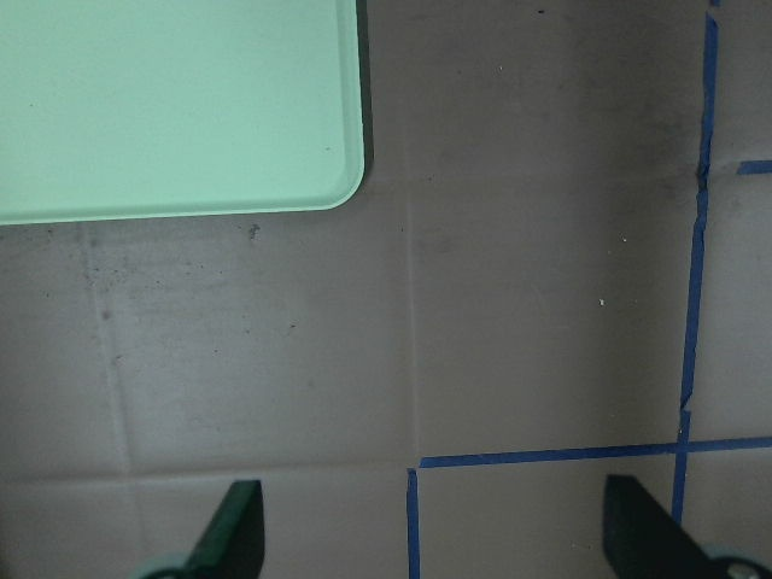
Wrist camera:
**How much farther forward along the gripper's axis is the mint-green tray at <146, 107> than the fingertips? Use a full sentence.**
Depth-wise, along the approach, the mint-green tray at <146, 107> lies in front of the fingers by 0.265 m.

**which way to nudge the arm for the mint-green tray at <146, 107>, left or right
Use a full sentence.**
Measured against the claw, the mint-green tray at <146, 107> lies left.

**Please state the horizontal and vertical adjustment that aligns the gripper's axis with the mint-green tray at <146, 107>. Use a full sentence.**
To line the gripper up with the mint-green tray at <146, 107> in its own frame, it should move 0.191 m left and 0.165 m up.

